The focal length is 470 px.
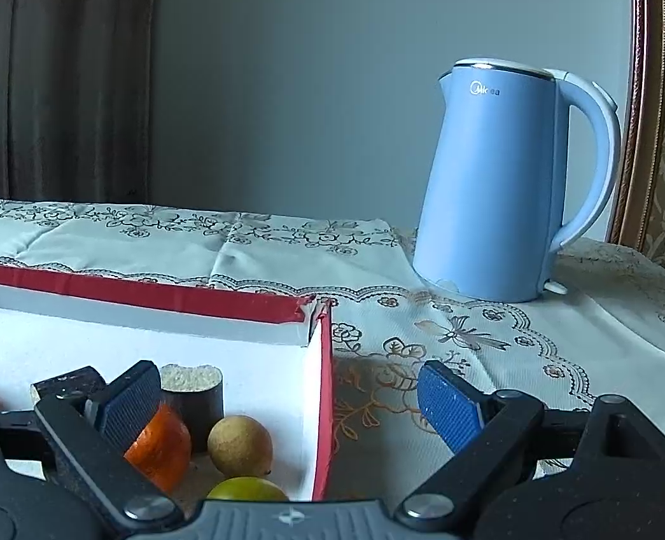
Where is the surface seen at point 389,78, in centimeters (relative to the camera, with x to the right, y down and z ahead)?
(13.9, -44.2, 104.0)

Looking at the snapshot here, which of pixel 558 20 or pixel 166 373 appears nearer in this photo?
pixel 166 373

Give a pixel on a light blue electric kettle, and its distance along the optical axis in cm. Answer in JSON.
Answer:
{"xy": [511, 186], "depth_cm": 41.9}

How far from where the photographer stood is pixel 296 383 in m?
0.276

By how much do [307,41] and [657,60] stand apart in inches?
31.46

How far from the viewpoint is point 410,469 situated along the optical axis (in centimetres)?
22.1

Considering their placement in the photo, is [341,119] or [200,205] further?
[200,205]

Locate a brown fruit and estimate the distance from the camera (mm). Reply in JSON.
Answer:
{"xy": [240, 444], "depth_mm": 191}

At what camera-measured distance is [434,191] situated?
0.478 meters

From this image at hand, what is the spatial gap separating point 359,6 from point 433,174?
745 mm

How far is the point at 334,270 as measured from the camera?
0.470m

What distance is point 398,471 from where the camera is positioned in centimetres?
21.9

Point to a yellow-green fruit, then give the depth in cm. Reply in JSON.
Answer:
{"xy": [245, 488], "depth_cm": 15.8}

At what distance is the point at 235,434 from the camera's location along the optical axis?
194mm

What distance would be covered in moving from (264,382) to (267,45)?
1.042 m

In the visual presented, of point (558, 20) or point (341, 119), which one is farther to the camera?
point (341, 119)

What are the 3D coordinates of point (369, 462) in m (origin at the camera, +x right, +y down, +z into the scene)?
(0.020, 0.096, 0.224)

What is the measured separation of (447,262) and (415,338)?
130 millimetres

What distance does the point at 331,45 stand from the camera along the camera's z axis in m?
1.055

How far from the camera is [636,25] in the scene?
2.238 feet
